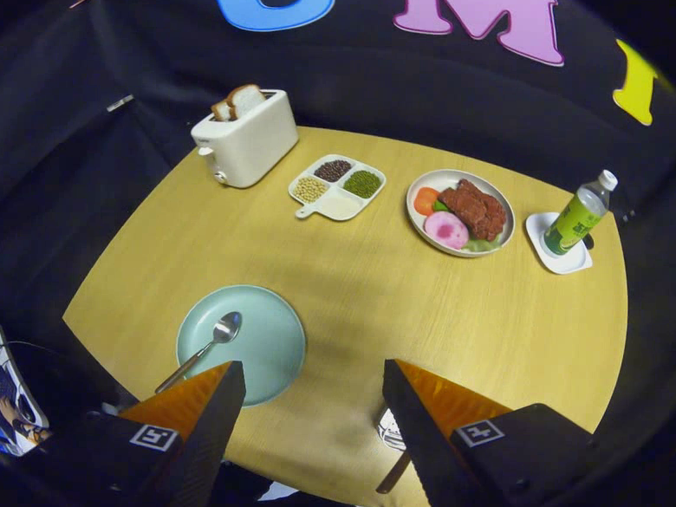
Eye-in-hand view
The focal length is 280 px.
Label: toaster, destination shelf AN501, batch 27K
1. Tell me the distance from the camera to the spoon at (204, 349). Reply in plain English.
Approximately 36.7 centimetres.
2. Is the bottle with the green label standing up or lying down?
Standing up
3. Compute the depth of the white toaster at (244, 142) in camera coordinates. Reply in plain English.
Roughly 48.1 centimetres.
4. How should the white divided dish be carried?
Keep it level so the small grains in its sections don't spill or mix.
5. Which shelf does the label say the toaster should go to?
Shelf AN501
6. the depth at the white coaster at (558, 256)? Reply in plain English.
Approximately 39.9 centimetres.
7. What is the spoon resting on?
The teal plate
